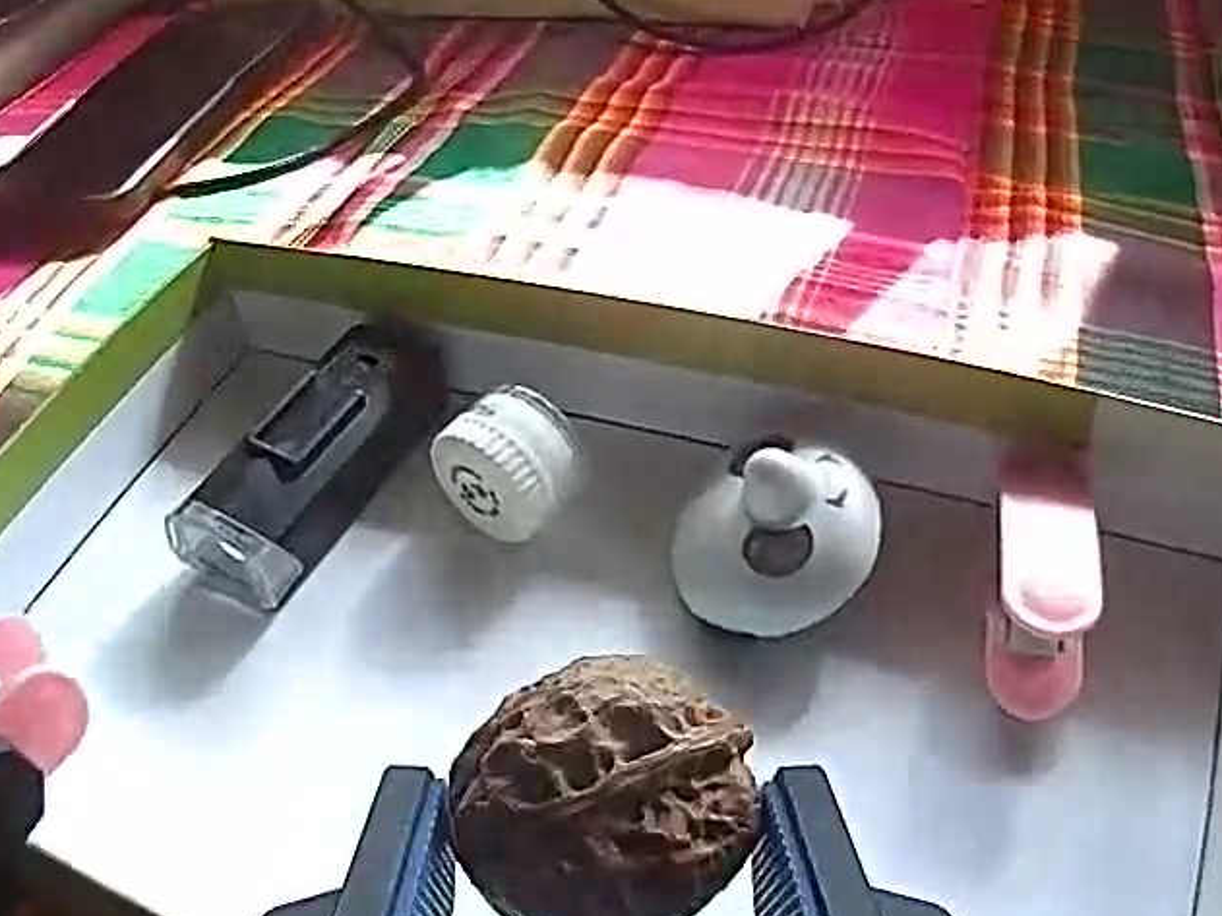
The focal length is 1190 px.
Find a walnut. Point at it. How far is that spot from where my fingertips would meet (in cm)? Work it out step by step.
Where the fingertips would meet: at (599, 833), depth: about 12.9 cm
Walnut: at (607, 796), depth: about 11.0 cm
Forward = object depth - fingertip depth = 11.0 - 12.9 = -1.9 cm
Right of the fingertips: about 0.1 cm
Down from the fingertips: about -0.9 cm
Straight-line distance = sqrt(forward^2 + right^2 + down^2) = sqrt((-1.9)^2 + 0.1^2 + (-0.9)^2) = 2.1 cm
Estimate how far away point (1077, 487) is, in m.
0.206
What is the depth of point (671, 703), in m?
0.117
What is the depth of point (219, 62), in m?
0.410
